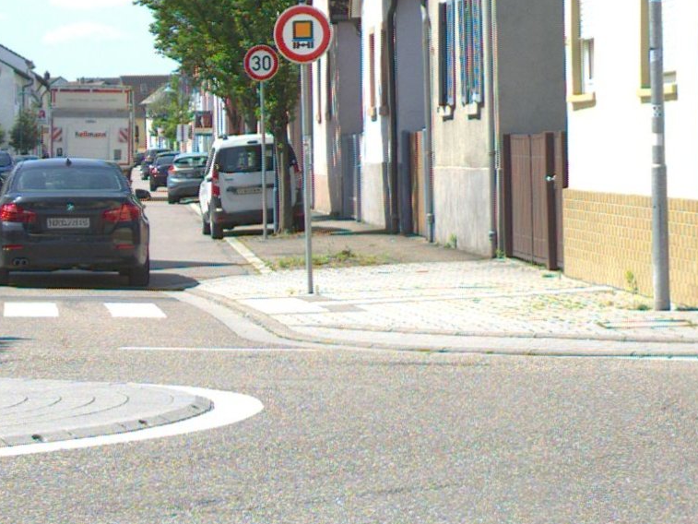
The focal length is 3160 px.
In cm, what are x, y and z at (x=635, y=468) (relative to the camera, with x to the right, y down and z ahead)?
(128, 91, 1415)

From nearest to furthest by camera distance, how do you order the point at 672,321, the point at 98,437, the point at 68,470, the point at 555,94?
the point at 68,470
the point at 98,437
the point at 672,321
the point at 555,94

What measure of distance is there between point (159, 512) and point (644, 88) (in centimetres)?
1846

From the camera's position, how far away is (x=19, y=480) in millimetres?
13700

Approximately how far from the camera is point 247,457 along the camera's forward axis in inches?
572

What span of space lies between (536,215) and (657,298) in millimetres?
12863

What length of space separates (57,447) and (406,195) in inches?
1655

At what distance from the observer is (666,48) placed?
29348 mm

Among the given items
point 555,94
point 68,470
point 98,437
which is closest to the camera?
point 68,470

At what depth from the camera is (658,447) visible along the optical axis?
587 inches

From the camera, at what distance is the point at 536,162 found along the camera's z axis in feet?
130

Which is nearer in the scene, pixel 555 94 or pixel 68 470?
pixel 68 470

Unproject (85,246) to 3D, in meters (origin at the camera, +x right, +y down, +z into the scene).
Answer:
(-2.94, -0.17, 35.21)

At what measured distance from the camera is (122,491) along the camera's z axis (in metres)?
13.3

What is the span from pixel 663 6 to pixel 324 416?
13.7 metres

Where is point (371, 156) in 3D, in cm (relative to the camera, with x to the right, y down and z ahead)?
(46, -218, 6547)

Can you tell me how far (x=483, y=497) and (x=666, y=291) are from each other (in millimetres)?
16498

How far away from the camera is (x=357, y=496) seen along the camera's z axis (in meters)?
13.1

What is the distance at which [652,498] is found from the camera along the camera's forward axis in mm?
12965

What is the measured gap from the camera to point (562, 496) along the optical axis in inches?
516

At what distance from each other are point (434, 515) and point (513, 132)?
28.5 metres

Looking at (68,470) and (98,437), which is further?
(98,437)
